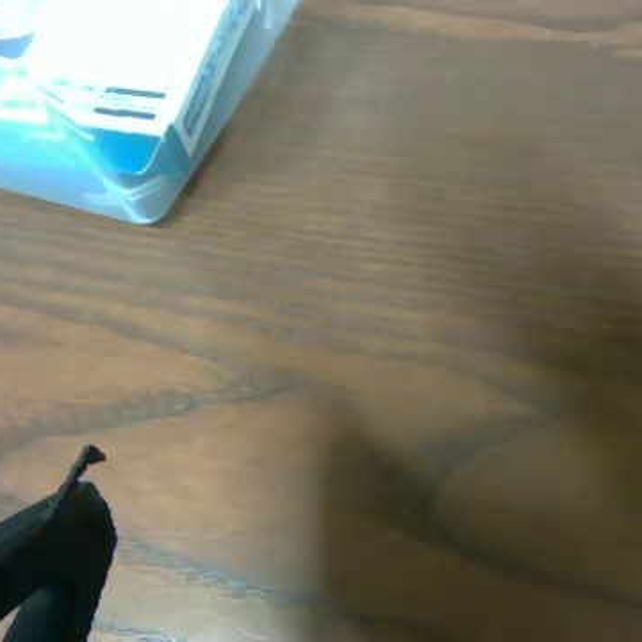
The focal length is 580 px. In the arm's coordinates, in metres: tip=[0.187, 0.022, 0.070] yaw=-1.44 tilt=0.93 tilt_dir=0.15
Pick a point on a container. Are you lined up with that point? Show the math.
Container: at (111, 170)
Spot straight below the gripper: (389, 575)
Gap right in the image: about -0.096 m
Gap up in the image: about 0.127 m
Image right, in the arm's axes = (cos(yaw), sin(yaw)) = (cos(-1.44), sin(-1.44)) = (0.130, -0.991)
Image up, in the arm's axes = (-sin(yaw), cos(yaw)) = (0.991, 0.130)
Move = gap right * image right + gap up * image up = -0.096 * (0.130, -0.991) + 0.127 * (0.991, 0.130) = (0.113, 0.112) m
New position = tip + move = (0.187, 0.022) + (0.113, 0.112) = (0.300, 0.134) m
Length of the move = sqrt(0.113^2 + 0.112^2) = 0.159 m
Lined up (within 0.02 m)? 0.159 >= 0.02, so no
